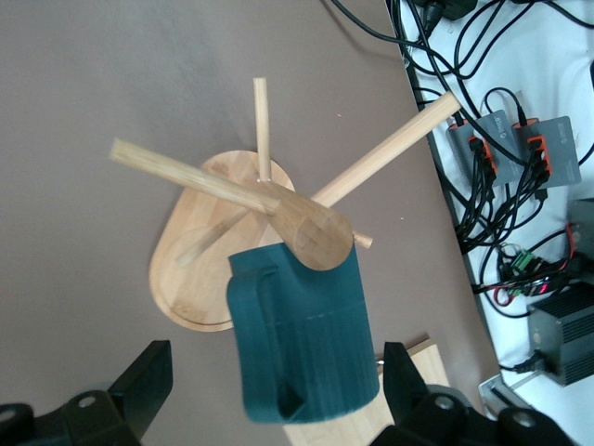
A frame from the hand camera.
The cup seen at (302, 339): lateral and vertical shift needed to align the TCP in millimeters? Leave out the unit. Count right and up as positive.

+11, +3

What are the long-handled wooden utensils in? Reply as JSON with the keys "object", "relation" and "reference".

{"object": "wooden utensils", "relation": "in", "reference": "teal container with a handle"}

Along the approach vector, what's the offset from the TCP to the cup seen at (302, 339) in millimeters? Leave out the unit.

21

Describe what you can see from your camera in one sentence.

A teal handled container full of wooden utensils is in front of my black gripper fingers, with a rounded wooden board behind it and a tangle of black cables and electronics on a white surface to the right.

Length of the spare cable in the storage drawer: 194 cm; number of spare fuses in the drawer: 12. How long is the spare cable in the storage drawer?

The spare cable in the storage drawer is 194 cm long.

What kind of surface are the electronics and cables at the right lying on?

They are lying on a white surface.

